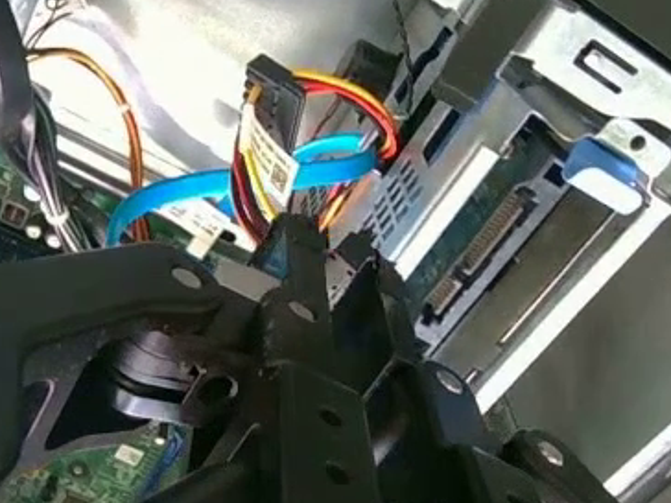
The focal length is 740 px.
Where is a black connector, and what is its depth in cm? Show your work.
Location: (279, 105)
Edges: (250, 63), (299, 128)
Span in the image = √((299 - 250)² + (128 - 63)²) = 81 px
True span ≈ 1.9 cm
Distance from the camera = focal length × true span / span in the image = 740 × 1.9 / 81 = 17.4 cm
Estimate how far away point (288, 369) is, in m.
0.10
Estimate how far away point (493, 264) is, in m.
0.17
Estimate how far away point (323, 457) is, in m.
0.08
